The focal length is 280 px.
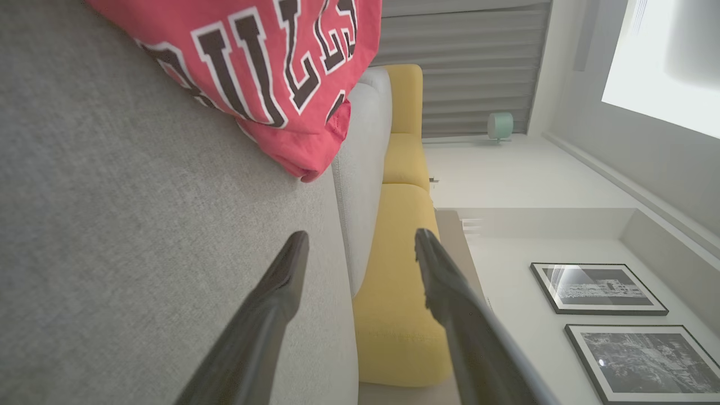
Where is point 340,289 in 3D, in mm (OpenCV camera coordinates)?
(-31, 120, 442)

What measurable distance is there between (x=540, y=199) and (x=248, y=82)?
249.0 centimetres

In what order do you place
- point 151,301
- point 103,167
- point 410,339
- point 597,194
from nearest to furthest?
point 103,167 < point 151,301 < point 410,339 < point 597,194

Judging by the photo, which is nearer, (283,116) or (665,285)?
(283,116)

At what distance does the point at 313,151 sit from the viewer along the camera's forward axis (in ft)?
0.658

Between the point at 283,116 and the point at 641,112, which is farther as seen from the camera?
the point at 641,112

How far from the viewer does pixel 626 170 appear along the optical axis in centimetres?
233.4

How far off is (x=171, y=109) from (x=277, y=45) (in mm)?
60

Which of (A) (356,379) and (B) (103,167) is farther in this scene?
(A) (356,379)

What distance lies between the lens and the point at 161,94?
0.121 meters

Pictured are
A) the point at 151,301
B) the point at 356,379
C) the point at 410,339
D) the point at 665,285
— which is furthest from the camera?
the point at 665,285

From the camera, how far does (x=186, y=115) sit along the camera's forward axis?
13.5 cm

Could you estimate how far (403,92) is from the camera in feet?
8.933

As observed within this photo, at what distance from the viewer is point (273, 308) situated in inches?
2.83

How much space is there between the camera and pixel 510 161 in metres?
2.860

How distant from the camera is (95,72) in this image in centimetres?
9.4

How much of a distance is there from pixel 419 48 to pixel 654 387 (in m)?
3.561

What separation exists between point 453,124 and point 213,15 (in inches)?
157.34

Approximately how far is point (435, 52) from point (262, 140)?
12.383 ft

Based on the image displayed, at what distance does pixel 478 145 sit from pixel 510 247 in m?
1.714

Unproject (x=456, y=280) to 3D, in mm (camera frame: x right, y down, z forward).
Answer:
(28, 19, 80)

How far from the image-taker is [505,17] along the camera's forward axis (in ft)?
9.886

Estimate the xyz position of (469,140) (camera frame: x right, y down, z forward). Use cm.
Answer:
(141.6, -96.4, 354.1)
